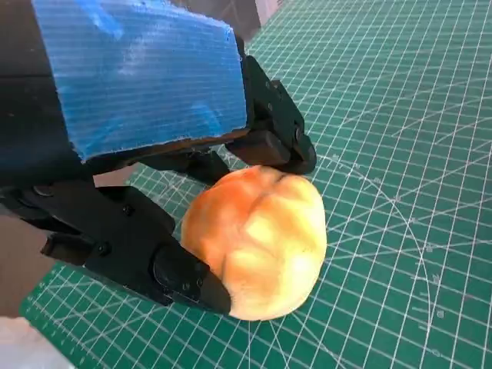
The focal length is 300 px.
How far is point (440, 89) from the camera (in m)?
0.208
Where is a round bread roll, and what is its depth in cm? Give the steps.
Location: (255, 227)
Opposite edges: (222, 178), (306, 298)
Apparent size = √((306 - 222)² + (298 - 178)²) = 146 px
Physical size ≈ 6.7 cm
Distance = focal length · physical size / apparent size = 300 · 6.7 / 146 = 13.8 cm
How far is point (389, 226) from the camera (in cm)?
15.9
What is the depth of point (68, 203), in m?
0.068
